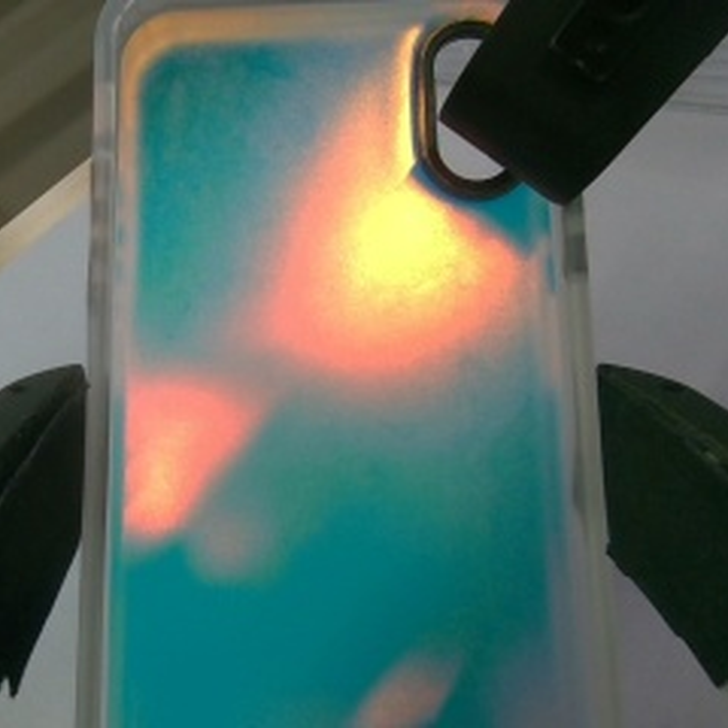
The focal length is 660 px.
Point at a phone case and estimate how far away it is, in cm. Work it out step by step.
Location: (332, 568)
Endpoints: (92, 365), (571, 365)
Size in pixels = 571 - 92 = 479 px
Real size: about 6.5 cm
Distance = focal length * real size / size in pixels = 660 * 6.5 / 479 = 9.0 cm
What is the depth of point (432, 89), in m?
0.093
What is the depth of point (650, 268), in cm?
20.1
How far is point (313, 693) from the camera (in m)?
0.083
